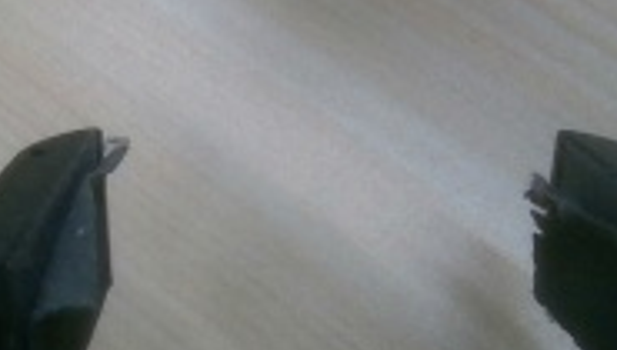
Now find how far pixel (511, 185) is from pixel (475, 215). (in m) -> approximately 0.009 m
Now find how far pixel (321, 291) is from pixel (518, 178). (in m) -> approximately 0.042 m
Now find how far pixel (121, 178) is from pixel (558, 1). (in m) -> approximately 0.093 m
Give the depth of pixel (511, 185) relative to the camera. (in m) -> approximately 0.135 m
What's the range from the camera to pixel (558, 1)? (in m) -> approximately 0.147 m
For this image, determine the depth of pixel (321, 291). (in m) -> approximately 0.130 m
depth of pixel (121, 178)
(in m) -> approximately 0.138 m
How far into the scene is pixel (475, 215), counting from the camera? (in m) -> approximately 0.133 m
